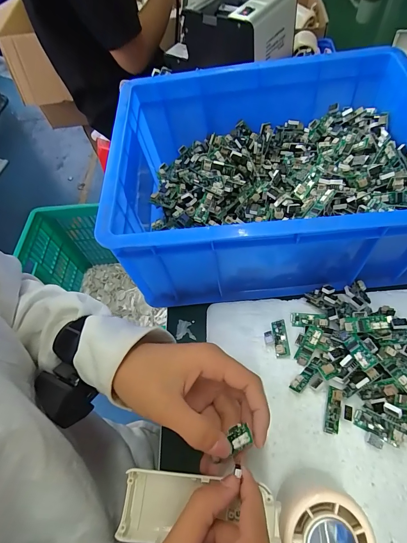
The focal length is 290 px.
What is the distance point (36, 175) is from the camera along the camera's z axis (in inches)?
71.04

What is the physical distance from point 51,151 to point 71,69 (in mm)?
1202

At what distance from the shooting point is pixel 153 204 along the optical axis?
15.61 inches

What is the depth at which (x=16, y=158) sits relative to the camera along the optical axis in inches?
73.77

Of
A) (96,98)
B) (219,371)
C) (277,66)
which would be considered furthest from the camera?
(96,98)

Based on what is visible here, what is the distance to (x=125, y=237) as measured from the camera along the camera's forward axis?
0.828ft

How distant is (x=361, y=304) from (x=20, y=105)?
8.920 ft

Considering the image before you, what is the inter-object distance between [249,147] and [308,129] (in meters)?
0.08

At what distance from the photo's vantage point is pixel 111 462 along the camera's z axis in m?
0.35

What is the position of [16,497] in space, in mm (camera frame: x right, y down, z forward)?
(-127, 158, 210)

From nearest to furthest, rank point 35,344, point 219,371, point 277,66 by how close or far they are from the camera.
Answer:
point 219,371, point 35,344, point 277,66

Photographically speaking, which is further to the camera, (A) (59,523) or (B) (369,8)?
(B) (369,8)

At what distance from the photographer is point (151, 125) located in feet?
1.38

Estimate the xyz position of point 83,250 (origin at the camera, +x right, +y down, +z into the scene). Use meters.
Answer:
(-0.423, -0.071, 1.130)

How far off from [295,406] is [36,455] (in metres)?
0.21

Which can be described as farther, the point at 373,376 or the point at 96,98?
the point at 96,98

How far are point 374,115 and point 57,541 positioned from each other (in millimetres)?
546

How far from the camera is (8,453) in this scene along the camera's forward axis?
198mm

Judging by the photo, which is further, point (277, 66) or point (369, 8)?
point (369, 8)

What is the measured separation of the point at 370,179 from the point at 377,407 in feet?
0.73

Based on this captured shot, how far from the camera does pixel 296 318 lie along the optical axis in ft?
0.98

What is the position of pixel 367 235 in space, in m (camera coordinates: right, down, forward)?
(0.144, -0.030, 0.241)

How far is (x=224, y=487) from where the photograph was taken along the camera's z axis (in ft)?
0.61
